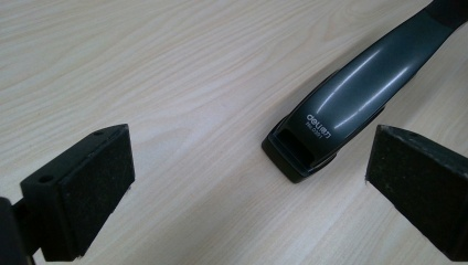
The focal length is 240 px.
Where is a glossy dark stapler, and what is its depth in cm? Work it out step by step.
Pixel: (352, 99)
Endpoints: (350, 60), (388, 100)
Apparent size = √((388 - 350)² + (100 - 60)²) = 55 px
Real size ≈ 4.0 cm
Depth = focal length × real size / apparent size = 240 × 4.0 / 55 = 17.5 cm
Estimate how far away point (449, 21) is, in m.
0.184
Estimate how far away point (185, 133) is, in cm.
19.9
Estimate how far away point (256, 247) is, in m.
0.167
